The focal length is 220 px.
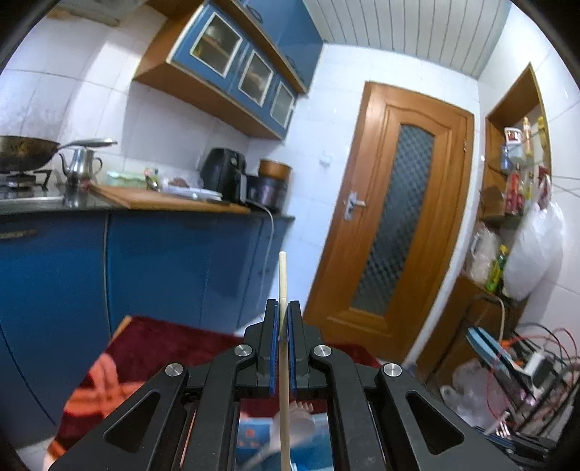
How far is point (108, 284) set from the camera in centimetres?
47.9

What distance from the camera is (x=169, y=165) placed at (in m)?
1.06

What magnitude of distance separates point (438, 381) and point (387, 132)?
4.511ft

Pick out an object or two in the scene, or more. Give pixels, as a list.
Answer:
- pale wooden chopstick (283,275)

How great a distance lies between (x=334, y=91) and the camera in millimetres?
1347

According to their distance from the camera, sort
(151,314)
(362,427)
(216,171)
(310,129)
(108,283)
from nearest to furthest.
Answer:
(362,427), (108,283), (151,314), (216,171), (310,129)

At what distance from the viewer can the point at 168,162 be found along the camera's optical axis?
104.7 cm

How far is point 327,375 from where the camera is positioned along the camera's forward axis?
0.07m

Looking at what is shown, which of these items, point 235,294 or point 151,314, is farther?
point 235,294

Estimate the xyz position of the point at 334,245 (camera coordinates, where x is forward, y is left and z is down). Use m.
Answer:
(1.392, -0.312, -0.016)

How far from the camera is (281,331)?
0.353ft

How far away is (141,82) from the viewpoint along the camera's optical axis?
0.67 meters

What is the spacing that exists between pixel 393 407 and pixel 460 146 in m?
1.70

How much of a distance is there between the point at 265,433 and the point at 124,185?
98.1cm

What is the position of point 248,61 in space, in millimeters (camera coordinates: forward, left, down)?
(858, 192, -974)

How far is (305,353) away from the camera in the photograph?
7.8 centimetres

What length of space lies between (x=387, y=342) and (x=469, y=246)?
0.85 meters

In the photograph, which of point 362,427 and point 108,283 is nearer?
point 362,427
